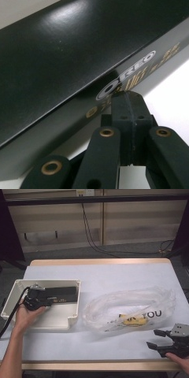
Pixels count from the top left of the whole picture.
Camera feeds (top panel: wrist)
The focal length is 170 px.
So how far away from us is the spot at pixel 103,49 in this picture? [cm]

I'd estimate 8.4 centimeters.

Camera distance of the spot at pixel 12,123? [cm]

Somewhere near 7.2 centimeters.

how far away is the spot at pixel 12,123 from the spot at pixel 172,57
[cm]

Best guess: 12.7 centimeters.

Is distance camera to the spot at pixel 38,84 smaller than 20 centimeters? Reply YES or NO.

YES.

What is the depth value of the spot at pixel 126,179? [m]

Estimated at 0.108 meters.

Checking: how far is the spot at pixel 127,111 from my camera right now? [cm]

Estimated at 8.1 centimeters.

